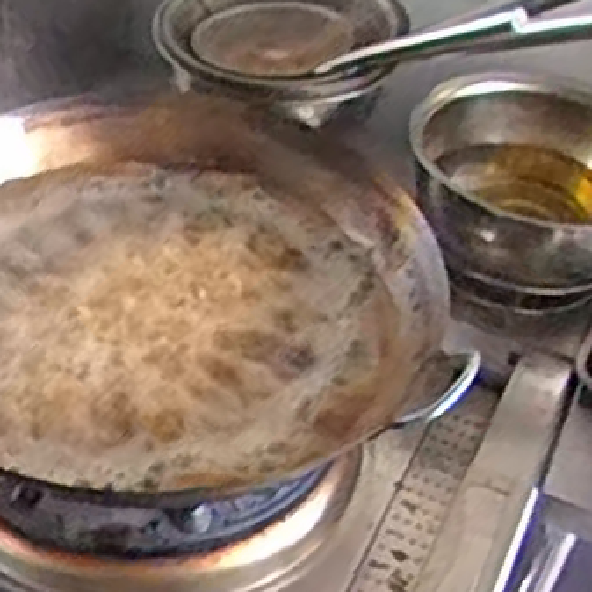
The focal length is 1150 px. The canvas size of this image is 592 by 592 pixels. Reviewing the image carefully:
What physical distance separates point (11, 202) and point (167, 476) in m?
0.358

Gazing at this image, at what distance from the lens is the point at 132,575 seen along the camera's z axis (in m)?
0.978

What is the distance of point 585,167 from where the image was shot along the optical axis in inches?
54.79

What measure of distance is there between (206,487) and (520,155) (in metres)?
0.640

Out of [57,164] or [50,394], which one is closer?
[50,394]

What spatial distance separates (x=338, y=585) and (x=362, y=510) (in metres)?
0.093

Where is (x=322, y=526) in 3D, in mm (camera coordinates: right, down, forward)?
(26, 220, 1085)

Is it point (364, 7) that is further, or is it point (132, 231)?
point (364, 7)

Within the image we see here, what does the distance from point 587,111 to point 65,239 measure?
61.9 cm

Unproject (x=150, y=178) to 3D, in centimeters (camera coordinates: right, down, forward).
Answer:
(-14.9, -11.9, 117.5)

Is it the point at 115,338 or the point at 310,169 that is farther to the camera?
the point at 310,169

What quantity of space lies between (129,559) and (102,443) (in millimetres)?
118

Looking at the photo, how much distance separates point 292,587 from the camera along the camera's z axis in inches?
40.19

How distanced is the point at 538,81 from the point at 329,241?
0.360m

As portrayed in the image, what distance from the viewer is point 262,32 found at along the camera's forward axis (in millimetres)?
1442

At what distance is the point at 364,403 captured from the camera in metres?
0.991

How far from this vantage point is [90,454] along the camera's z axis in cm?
92.3

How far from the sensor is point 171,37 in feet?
4.311

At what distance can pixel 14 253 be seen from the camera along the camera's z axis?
42.89 inches

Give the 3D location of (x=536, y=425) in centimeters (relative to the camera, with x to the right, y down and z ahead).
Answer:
(27.0, 14.7, 130.0)

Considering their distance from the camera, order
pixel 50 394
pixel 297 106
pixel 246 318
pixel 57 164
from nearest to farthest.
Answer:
pixel 50 394, pixel 246 318, pixel 57 164, pixel 297 106

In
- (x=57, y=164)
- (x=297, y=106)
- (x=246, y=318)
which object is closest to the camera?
(x=246, y=318)

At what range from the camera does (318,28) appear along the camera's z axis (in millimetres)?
1419
